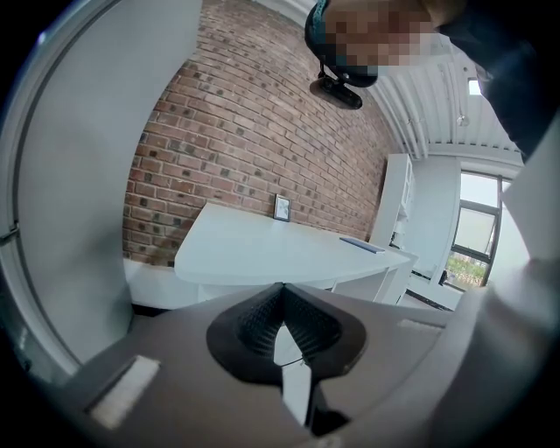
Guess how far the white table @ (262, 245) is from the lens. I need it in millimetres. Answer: Close to 244 millimetres.
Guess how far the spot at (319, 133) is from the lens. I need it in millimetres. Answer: Close to 821 millimetres.
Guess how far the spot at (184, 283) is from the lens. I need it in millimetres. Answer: Close to 582 millimetres.
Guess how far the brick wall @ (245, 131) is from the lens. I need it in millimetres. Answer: Close to 597 millimetres.
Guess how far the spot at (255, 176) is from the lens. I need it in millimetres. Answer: Close to 686 millimetres.
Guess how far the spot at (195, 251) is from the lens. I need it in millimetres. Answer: Close to 139 millimetres.
